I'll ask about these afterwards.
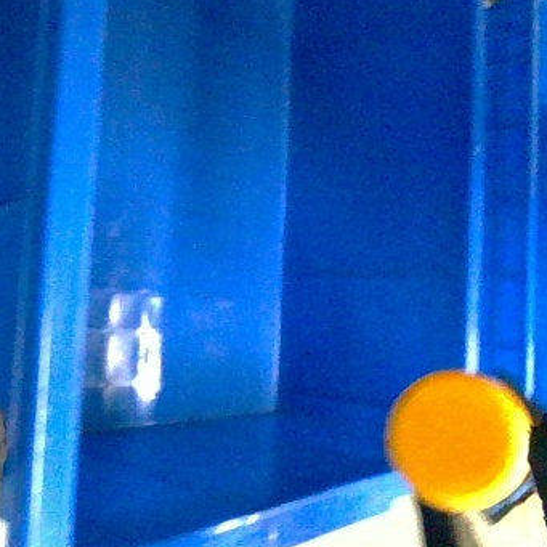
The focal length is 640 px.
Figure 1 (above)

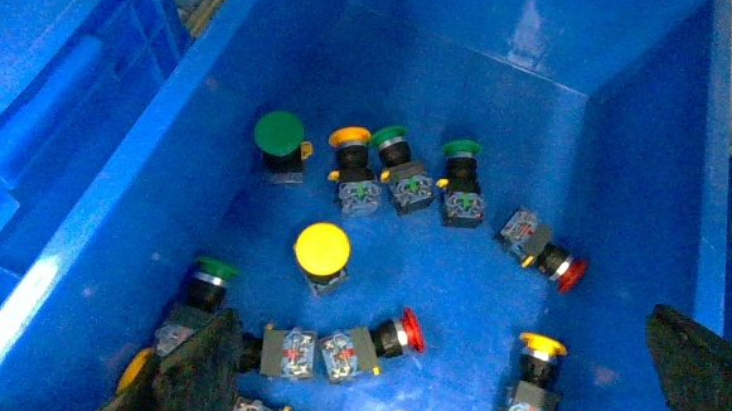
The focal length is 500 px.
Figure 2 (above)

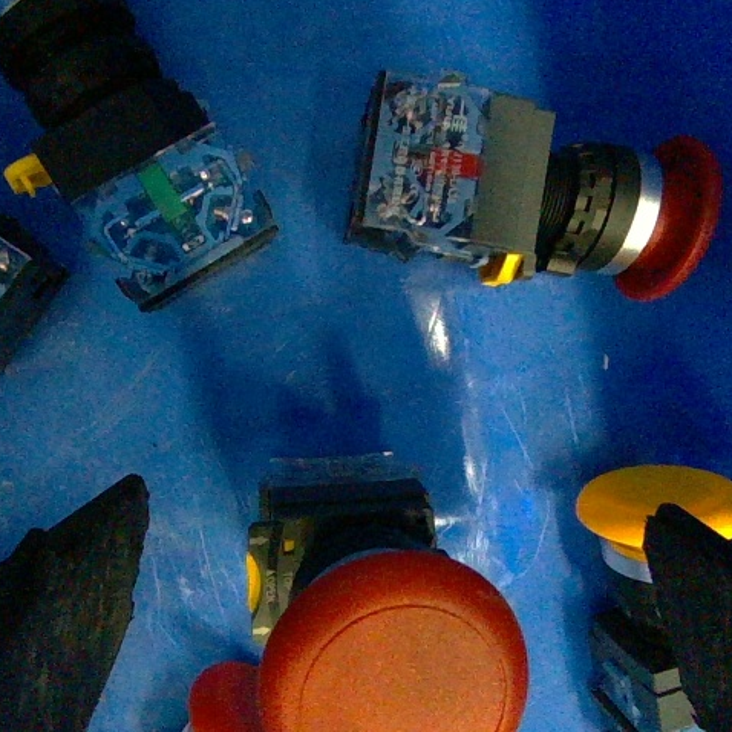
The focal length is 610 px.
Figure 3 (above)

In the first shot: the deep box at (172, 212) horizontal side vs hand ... left
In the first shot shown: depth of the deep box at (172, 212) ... 464 mm
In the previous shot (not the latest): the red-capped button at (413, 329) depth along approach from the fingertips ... 177 mm
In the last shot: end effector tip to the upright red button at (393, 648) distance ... 27 mm
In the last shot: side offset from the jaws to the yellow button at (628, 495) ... right 60 mm
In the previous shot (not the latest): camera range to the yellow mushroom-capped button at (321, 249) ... 339 mm
